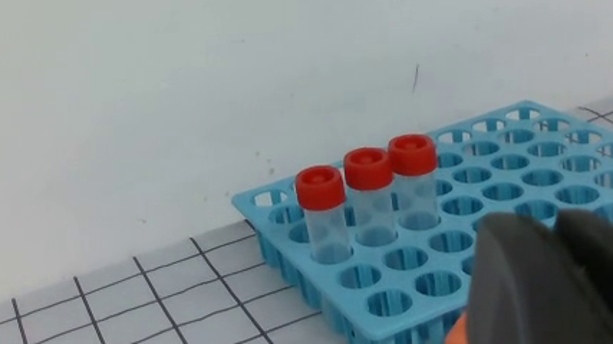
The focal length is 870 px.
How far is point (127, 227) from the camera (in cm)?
65.0
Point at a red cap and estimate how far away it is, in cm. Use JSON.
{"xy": [317, 184], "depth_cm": 50.2}
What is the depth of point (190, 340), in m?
0.547
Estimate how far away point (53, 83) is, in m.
0.604
